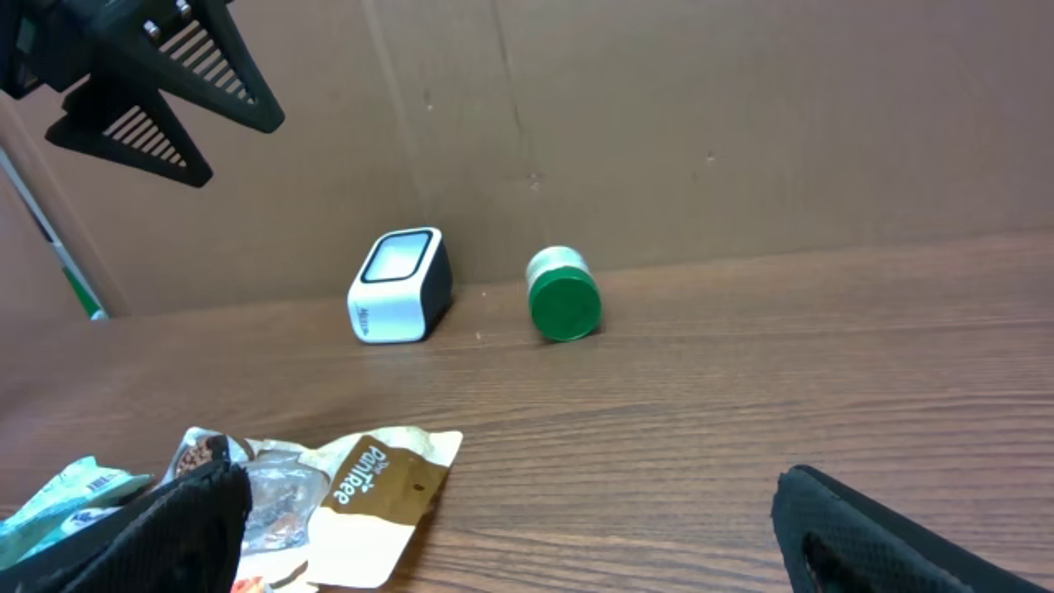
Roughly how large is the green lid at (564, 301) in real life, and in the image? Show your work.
True span ≈ 7.0 cm
Edge pixels: (557, 269), (573, 339)
Apparent span = √((573 − 557)² + (339 − 269)²) = 72 px
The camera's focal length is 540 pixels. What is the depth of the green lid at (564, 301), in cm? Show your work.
Depth = focal length × true span / apparent span = 540 × 7.0 / 72 = 52.5 cm
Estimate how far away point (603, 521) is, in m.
0.31
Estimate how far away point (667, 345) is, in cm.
46.5
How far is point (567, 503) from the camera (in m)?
0.33
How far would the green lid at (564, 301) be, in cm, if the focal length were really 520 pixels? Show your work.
Depth = focal length × true span / apparent span = 520 × 7.0 / 72 = 50.6 cm
